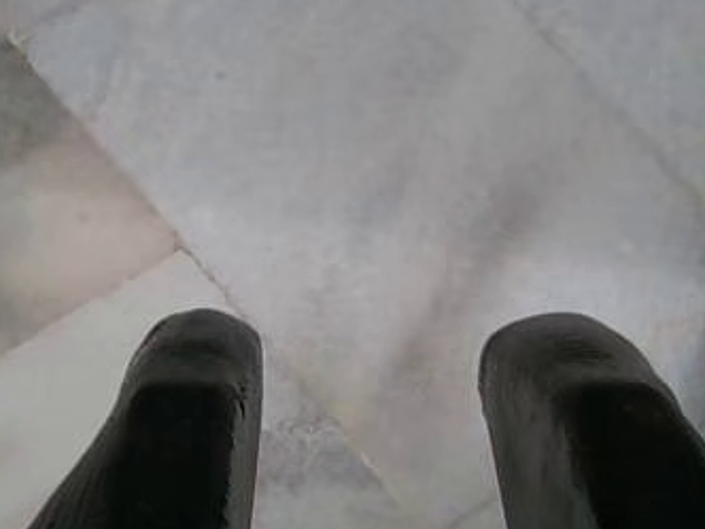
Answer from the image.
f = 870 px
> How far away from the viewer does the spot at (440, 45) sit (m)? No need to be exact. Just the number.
0.66
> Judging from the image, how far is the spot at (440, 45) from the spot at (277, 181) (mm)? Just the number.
162
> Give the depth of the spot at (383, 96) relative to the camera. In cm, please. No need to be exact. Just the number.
66
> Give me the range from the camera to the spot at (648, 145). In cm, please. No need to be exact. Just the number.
64
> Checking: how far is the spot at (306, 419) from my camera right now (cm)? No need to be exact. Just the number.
63
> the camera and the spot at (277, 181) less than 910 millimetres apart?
Yes.
